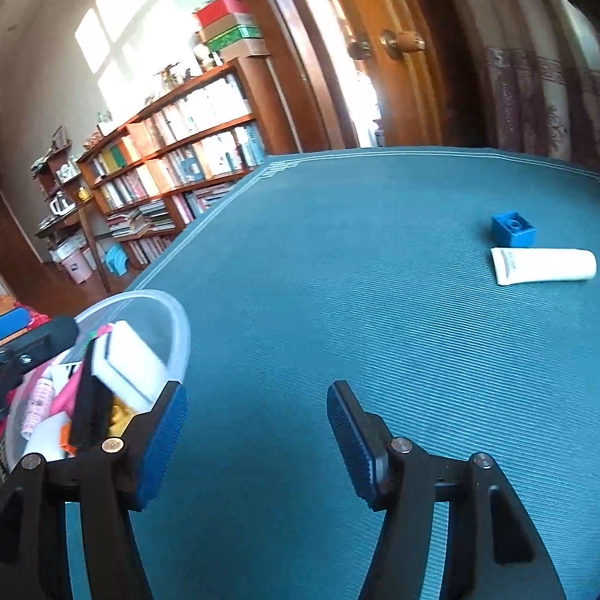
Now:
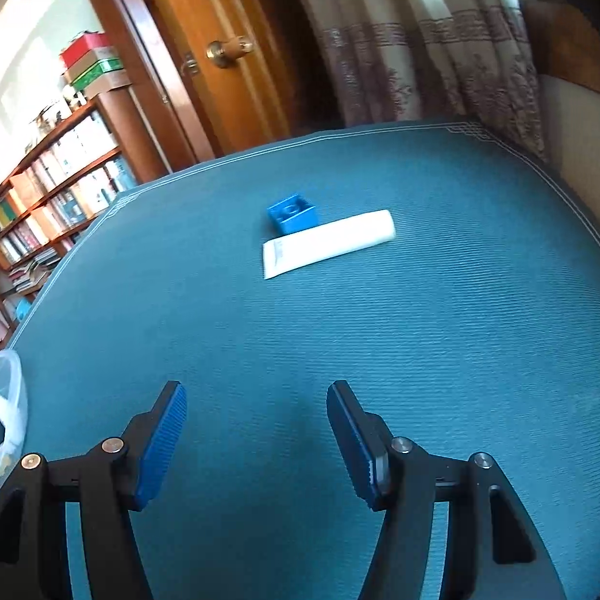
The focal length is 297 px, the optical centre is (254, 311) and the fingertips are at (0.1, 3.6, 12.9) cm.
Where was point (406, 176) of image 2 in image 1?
[586, 220]
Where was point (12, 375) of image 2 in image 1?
[175, 322]
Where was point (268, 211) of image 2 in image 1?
[493, 219]
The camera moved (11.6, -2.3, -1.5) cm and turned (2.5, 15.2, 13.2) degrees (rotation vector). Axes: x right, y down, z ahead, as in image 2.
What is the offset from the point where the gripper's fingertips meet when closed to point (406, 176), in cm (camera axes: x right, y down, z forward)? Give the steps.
In image 1: (586, 220)
Lens distortion: too large to triangulate
Depth by eye ~ 25.6 cm
Right of the camera ~ 15.9 cm
Down from the camera ~ -14.0 cm
Offset = (right, down, depth) - fingertips = (15.9, -14.0, 25.6) - (0.1, 3.6, 12.9) = (15.8, -17.6, 12.7) cm
If I closed now, would that point be between the fingertips? no
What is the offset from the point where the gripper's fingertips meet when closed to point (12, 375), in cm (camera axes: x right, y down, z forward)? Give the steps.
In image 1: (175, 322)
Lens distortion: too large to triangulate
Depth by eye ~ 20.6 cm
Right of the camera ~ -22.9 cm
Down from the camera ~ 6.1 cm
Offset = (right, down, depth) - fingertips = (-22.9, 6.1, 20.6) - (0.1, 3.6, 12.9) = (-23.0, 2.5, 7.7) cm
If I closed now, would that point be between the fingertips? no
